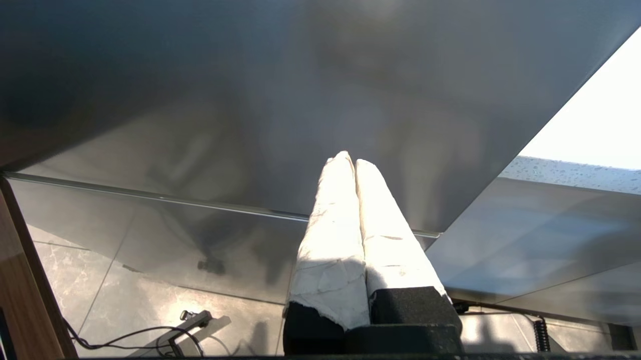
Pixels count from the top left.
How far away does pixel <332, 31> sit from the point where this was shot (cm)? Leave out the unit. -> 14.4
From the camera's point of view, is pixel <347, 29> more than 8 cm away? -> Yes.
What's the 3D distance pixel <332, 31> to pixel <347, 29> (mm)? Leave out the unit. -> 7
